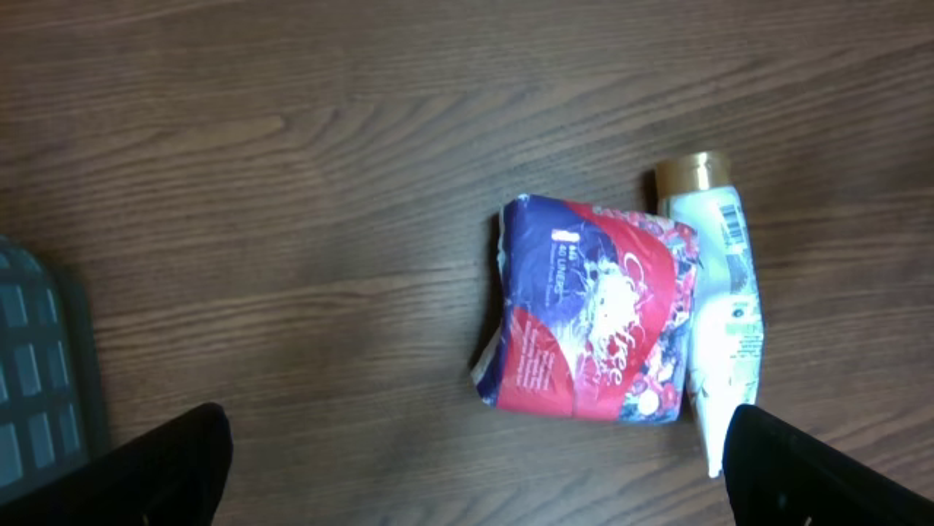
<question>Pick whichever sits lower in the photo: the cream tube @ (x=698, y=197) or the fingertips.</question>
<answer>The fingertips</answer>
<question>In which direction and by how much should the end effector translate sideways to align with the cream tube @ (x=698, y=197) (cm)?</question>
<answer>Right 15.0 cm</answer>
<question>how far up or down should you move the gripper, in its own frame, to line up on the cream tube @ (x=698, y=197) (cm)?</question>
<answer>Down 2.5 cm</answer>
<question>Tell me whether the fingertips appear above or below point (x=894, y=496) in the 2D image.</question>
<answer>Above</answer>
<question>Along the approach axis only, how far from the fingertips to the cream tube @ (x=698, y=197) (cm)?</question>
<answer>22.8 cm</answer>
